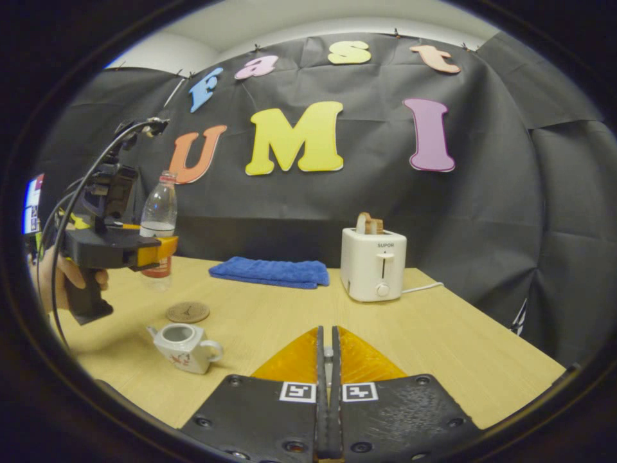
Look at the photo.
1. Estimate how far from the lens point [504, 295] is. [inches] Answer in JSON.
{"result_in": 20.1}
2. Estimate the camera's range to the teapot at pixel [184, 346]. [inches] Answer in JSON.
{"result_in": 6.8}
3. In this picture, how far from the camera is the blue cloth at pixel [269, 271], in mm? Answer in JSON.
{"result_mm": 632}
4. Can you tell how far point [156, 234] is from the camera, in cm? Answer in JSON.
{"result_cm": 24.2}
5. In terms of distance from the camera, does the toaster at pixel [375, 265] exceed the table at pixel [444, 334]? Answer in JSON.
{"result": true}
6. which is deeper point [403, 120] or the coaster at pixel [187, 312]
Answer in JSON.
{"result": "point [403, 120]"}
